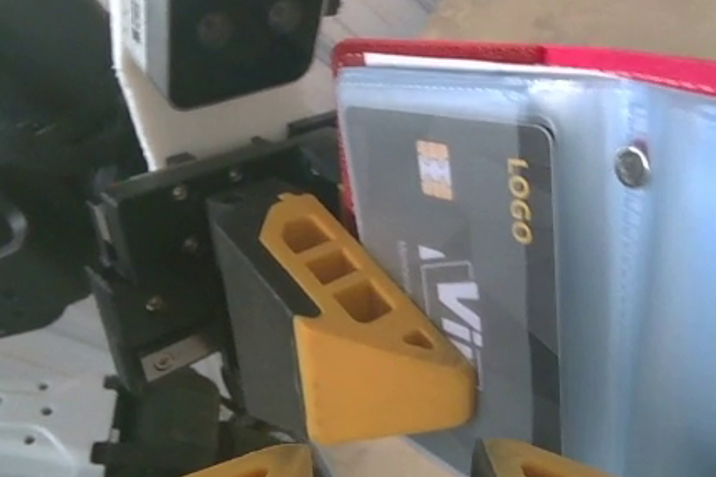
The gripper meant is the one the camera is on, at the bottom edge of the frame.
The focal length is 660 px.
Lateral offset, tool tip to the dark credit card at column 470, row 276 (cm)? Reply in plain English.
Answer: 1.4 centimetres right to line up with the dark credit card at column 470, row 276.
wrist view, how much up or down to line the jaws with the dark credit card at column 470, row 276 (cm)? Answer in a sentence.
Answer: Offset is 0.8 centimetres up.
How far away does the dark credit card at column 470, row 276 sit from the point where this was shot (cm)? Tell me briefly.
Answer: Roughly 12.8 centimetres.
